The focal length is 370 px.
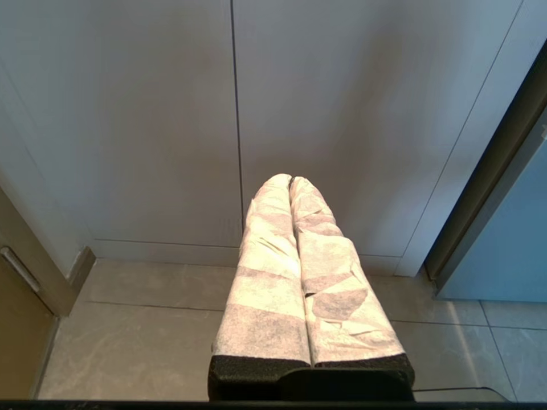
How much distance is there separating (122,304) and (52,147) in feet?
1.598

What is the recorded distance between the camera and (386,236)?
103.9 cm

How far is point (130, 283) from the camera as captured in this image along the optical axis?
110.3 centimetres

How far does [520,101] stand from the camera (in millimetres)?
750

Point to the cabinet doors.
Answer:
(148, 130)

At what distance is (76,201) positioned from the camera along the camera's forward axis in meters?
0.947

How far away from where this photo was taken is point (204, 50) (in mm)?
647

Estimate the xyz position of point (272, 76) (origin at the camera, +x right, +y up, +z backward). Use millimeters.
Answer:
(-4, 236, -687)

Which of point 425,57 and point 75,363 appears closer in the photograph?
point 425,57

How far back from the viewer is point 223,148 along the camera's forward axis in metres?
0.813

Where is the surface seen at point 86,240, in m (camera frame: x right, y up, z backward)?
(-0.556, -0.106, -1.079)

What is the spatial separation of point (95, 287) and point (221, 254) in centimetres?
39.0

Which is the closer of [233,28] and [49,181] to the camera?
[233,28]

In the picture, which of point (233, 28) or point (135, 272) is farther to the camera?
point (135, 272)

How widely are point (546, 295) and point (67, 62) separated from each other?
1338 mm

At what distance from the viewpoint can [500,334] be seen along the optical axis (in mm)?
1059

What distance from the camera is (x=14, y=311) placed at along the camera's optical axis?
30.91 inches

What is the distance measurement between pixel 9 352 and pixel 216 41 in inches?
30.30
